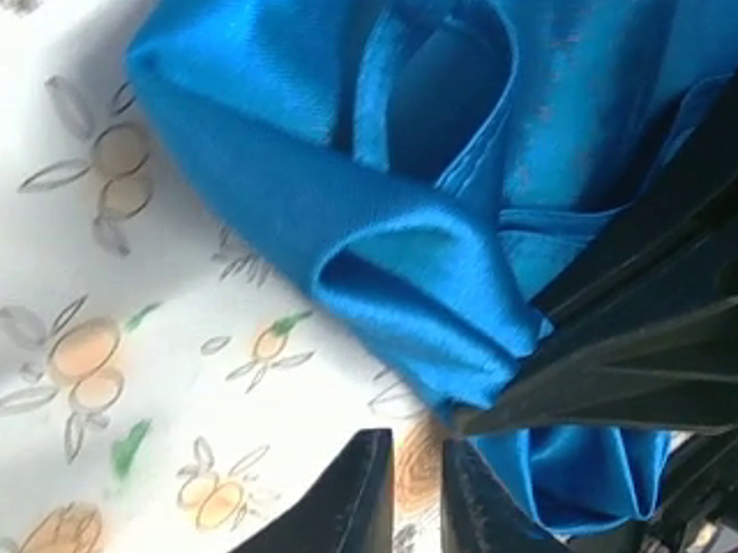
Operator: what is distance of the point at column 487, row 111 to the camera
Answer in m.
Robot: About 0.196 metres
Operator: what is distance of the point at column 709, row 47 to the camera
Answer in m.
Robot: About 0.249 metres
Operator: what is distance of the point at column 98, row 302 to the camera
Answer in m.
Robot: About 0.158 metres
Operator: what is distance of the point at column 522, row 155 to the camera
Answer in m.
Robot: About 0.220 metres
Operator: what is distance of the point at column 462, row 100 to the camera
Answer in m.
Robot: About 0.194 metres
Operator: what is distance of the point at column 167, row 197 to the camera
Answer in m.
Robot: About 0.159 metres
